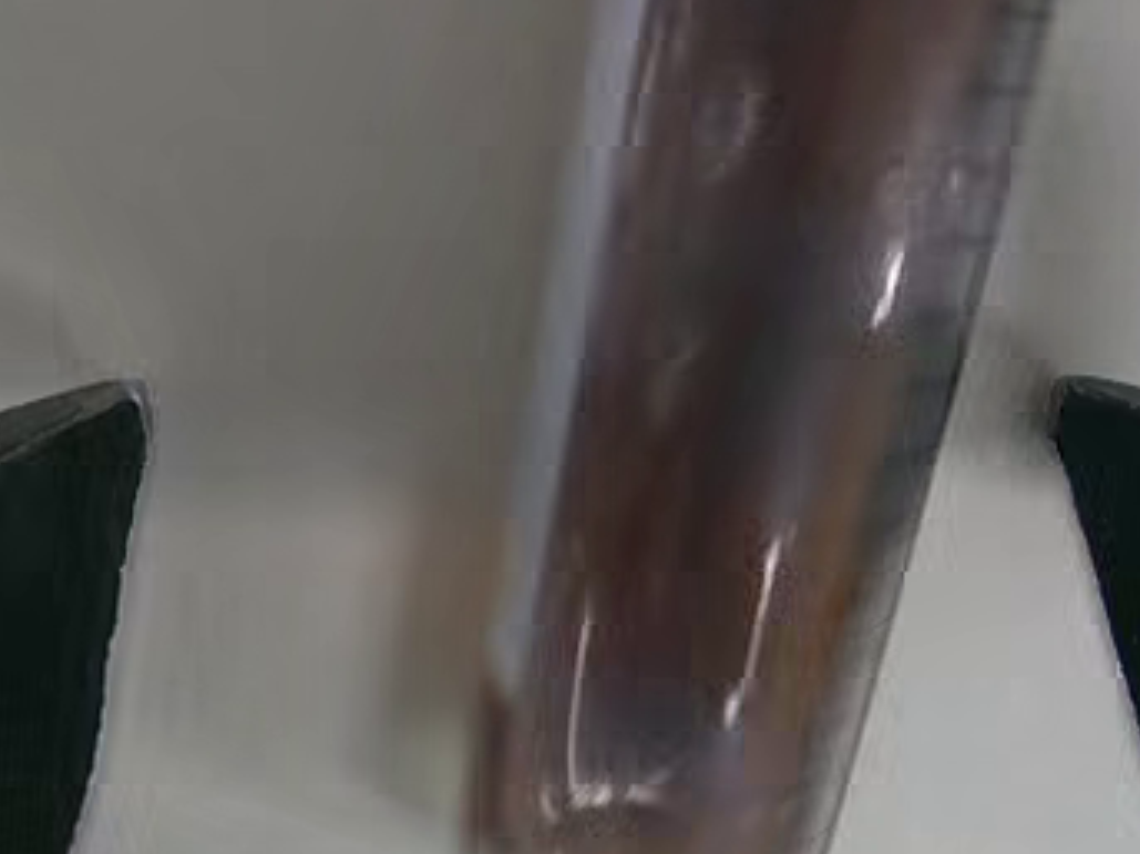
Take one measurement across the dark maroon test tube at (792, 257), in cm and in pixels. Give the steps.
Physical size: about 2.8 cm
Opposite edges: (561, 224), (986, 285)
Apparent size = sqrt((986 - 561)^2 + (285 - 224)^2) = 429 px
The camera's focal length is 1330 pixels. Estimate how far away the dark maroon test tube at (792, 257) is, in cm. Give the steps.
Distance from the camera = focal length * physical size / apparent size = 1330 * 2.8 / 429 = 8.7 cm
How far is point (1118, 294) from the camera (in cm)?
10.7
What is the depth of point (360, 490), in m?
0.11
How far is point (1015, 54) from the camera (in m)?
0.08
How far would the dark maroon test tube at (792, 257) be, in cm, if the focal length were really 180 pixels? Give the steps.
Distance from the camera = focal length * physical size / apparent size = 180 * 2.8 / 429 = 1.2 cm
